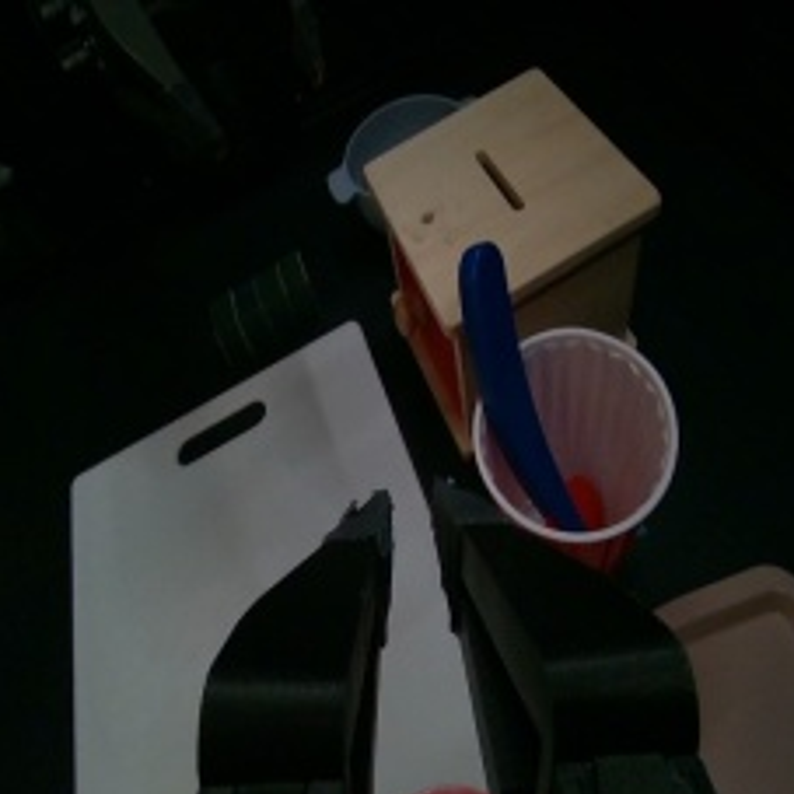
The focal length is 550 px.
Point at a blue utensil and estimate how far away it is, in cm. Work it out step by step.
Pixel: (498, 334)
Endpoints: (484, 401), (531, 387)
Size in pixels = √((531 − 484)² + (401 − 387)²) = 49 px
Real size ≈ 2.4 cm
Depth = focal length × real size / size in pixels = 550 × 2.4 / 49 = 26.9 cm
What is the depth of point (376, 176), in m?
0.39
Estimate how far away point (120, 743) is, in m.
0.36
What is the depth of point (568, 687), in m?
0.07
